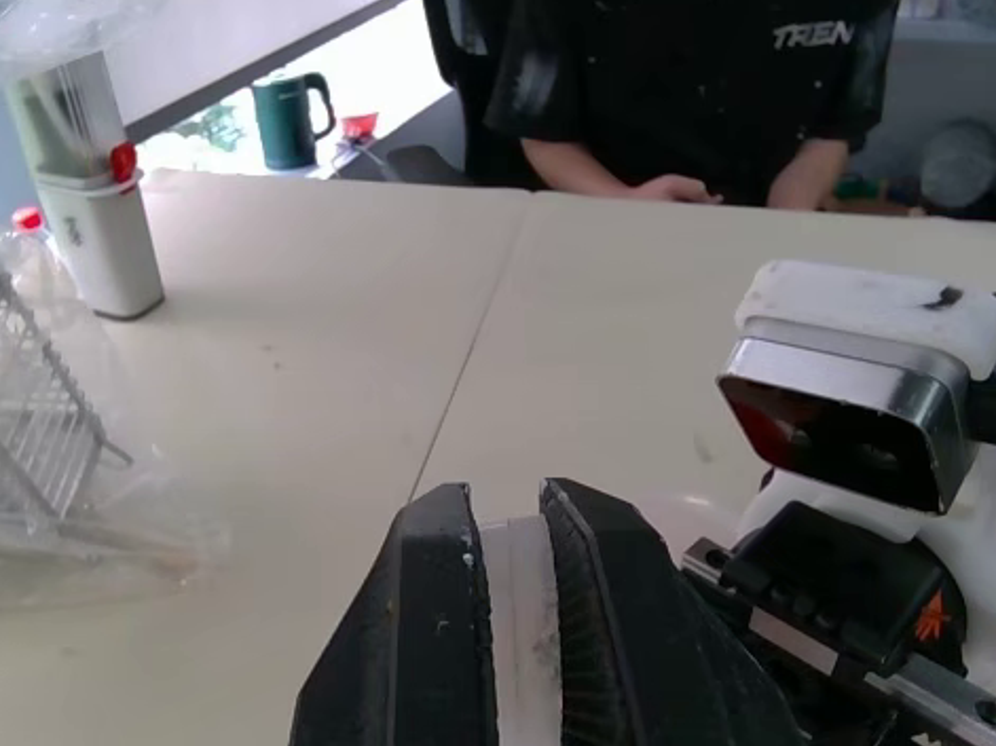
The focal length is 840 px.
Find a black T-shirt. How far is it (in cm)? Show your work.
Position in the image: (787, 43)
Edges: (502, 69), (884, 69)
Size in pixels = 884 - 502 = 382 px
True size ≈ 44.8 cm
Depth = focal length × true size / size in pixels = 840 × 44.8 / 382 = 98.5 cm
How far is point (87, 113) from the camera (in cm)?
51.3
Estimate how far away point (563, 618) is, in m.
0.08
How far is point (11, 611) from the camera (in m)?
0.38
